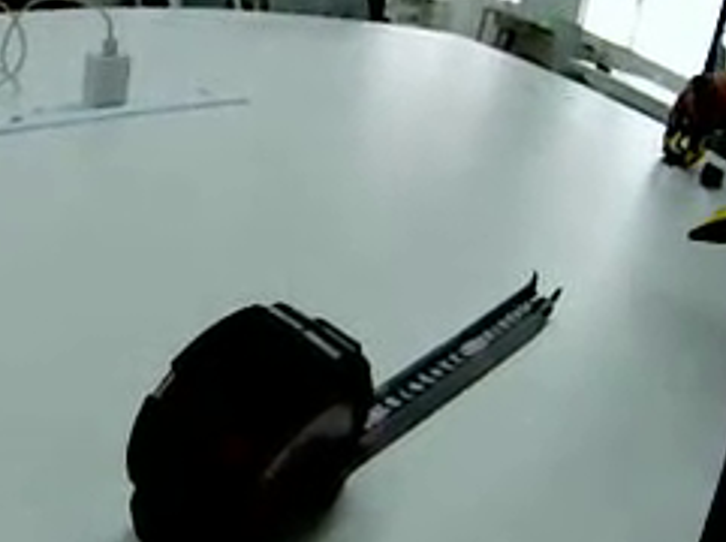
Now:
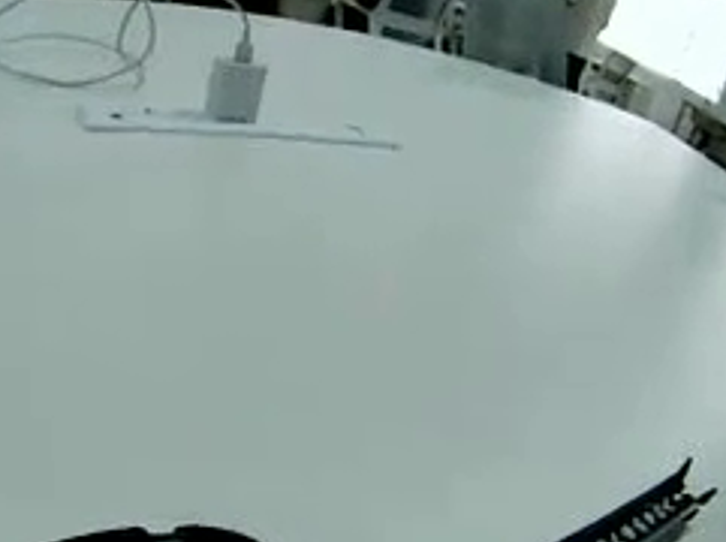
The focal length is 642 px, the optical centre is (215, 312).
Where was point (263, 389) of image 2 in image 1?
[221, 285]
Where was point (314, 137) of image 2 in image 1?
[177, 106]
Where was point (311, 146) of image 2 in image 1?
[177, 113]
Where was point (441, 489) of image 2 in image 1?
[365, 322]
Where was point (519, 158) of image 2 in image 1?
[345, 91]
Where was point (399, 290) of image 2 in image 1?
[286, 206]
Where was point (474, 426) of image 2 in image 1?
[372, 282]
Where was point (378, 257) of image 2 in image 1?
[262, 186]
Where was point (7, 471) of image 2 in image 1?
[77, 371]
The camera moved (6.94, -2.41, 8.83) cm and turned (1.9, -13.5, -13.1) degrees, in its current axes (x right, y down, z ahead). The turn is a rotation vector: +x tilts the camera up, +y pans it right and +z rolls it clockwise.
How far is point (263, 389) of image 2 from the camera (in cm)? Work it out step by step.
In image 1: (221, 285)
Lens distortion: small
Without the rotation = (221, 285) rotated by (-1.9, 13.5, 13.1) degrees = (378, 325)
Shift in x = 378 - 263 = 115 px
Pixels from centre = 378 - 215 = 163 px
Depth = (focal length · move right - pixels from centre · move ahead) / shift = (642 · 6.94 - 163 · 8.83) / 115 = (4455.48 - 1439.29) / 115 = 3016.19 / 115 = 26.2 cm
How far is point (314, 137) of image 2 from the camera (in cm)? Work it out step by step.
In image 1: (177, 106)
Lens distortion: too large to triangulate
Depth ≈ 53.9 cm
